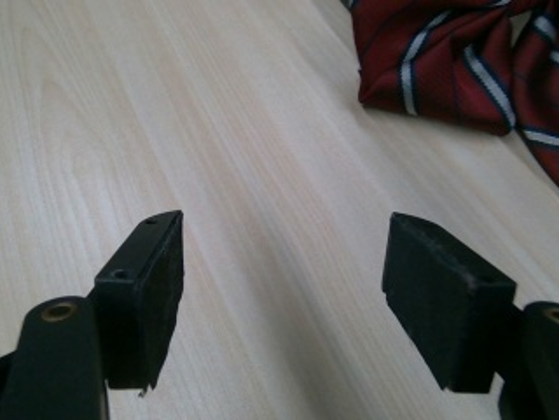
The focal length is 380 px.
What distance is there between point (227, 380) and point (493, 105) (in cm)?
15.9

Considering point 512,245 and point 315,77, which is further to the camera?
point 315,77

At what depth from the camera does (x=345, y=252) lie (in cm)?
16.3

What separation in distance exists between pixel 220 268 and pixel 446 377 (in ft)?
0.334

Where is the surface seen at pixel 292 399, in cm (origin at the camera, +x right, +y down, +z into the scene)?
(0.5, 7.3, 14.6)

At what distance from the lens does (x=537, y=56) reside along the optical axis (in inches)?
6.53

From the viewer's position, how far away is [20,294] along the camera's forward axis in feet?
0.522

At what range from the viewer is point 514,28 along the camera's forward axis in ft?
0.556

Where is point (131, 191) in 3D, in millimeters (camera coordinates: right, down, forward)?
(-70, -9, 173)

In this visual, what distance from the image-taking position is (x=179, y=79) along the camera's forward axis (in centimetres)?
19.0

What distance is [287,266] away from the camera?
0.530 feet

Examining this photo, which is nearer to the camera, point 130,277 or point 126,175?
point 130,277

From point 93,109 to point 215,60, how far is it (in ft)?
0.223

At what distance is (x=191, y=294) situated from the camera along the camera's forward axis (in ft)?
0.521

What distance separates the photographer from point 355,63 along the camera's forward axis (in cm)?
19.1

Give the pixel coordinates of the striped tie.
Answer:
(488,60)

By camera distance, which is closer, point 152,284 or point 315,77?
point 152,284

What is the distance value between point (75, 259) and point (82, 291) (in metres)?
0.015
